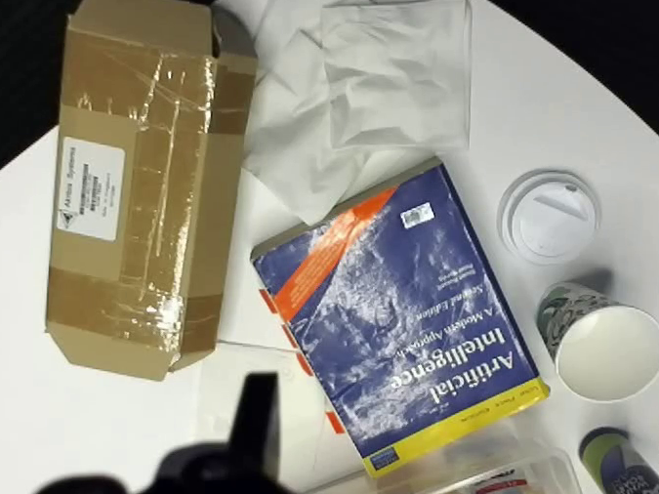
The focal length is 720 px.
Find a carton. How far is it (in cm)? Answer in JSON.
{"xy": [145, 198], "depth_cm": 57.9}
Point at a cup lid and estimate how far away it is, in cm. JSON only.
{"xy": [550, 216], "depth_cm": 63.3}
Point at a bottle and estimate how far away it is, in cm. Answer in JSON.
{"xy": [633, 486], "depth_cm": 62.1}
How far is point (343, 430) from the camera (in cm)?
71.6
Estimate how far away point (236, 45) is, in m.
0.568
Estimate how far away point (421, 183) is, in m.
0.599
